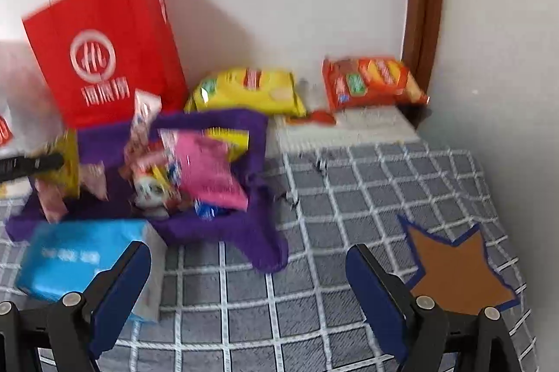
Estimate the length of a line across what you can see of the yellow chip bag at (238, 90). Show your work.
True span ≈ 16.7 cm
Opposite edges: (194, 89), (296, 93)
Apparent span = √((296 - 194)² + (93 - 89)²) = 102 px
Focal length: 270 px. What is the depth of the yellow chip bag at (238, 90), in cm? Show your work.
Distance from the camera = focal length · true span / apparent span = 270 · 16.7 / 102 = 44.2 cm
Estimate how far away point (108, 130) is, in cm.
39.7
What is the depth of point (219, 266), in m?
0.246
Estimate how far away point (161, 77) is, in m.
0.368
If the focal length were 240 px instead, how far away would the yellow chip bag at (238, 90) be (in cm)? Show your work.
Distance from the camera = focal length · true span / apparent span = 240 · 16.7 / 102 = 39.3 cm
